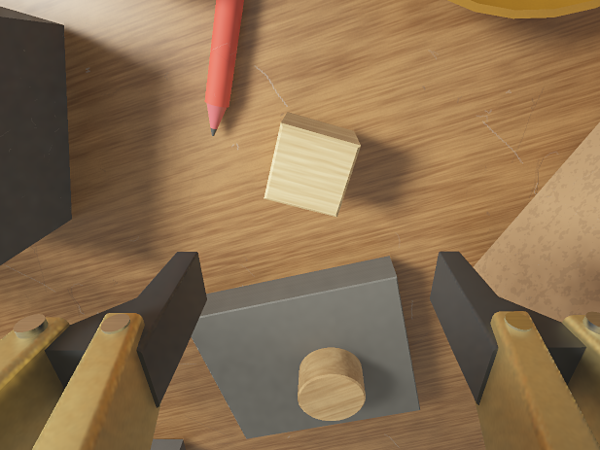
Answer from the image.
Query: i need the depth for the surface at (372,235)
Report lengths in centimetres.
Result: The camera is 22.4 centimetres from the surface at (372,235).
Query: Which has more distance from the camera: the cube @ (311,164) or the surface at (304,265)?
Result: The surface at (304,265), by depth.
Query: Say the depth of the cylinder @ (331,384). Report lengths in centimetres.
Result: The camera is 21.5 centimetres from the cylinder @ (331,384).
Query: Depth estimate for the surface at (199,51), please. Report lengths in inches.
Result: The camera is 7.2 inches from the surface at (199,51).
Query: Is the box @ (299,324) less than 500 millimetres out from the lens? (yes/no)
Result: Yes
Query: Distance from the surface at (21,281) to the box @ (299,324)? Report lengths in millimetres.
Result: Around 197 millimetres, point to point.
